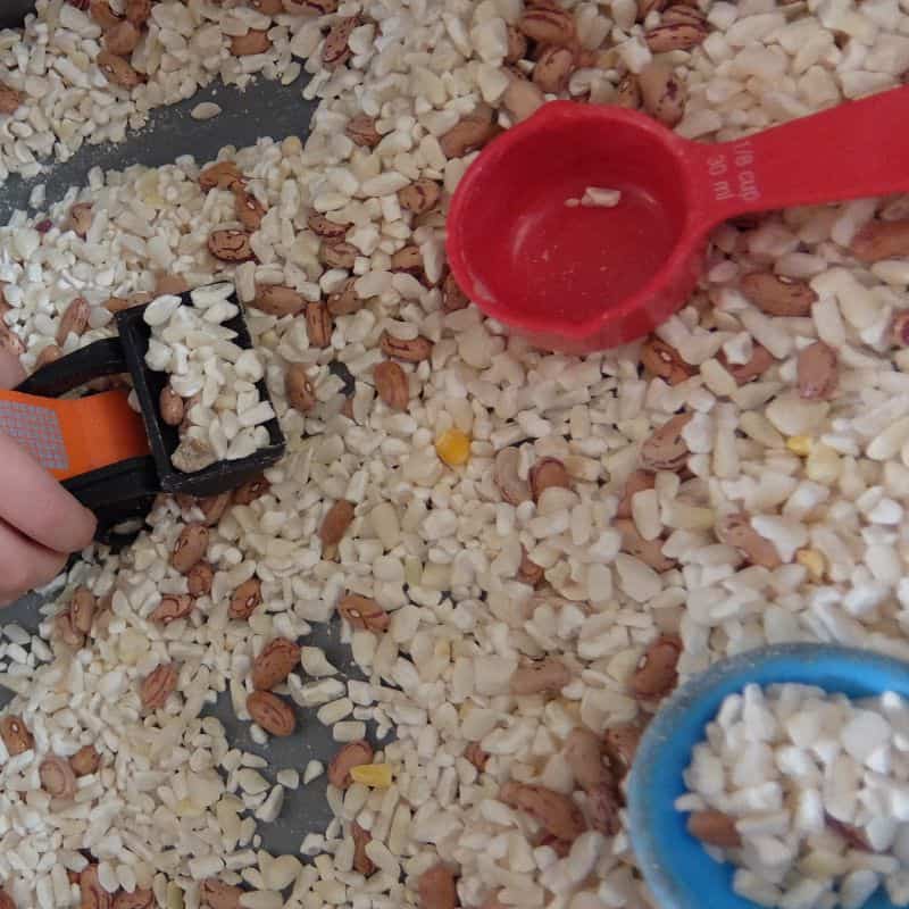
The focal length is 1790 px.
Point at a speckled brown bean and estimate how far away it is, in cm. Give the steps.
Pixel: (545, 809)
Edges: (503, 785), (584, 830)
Span in the image = sqrt((584 - 503)**2 + (830 - 785)**2) = 93 px
Real span ~ 1.4 cm
Distance = focal length * real span / span in the image = 1790 * 1.4 / 93 = 26.9 cm
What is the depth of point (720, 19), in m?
0.305
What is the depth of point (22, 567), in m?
0.302
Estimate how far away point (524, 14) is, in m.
0.314
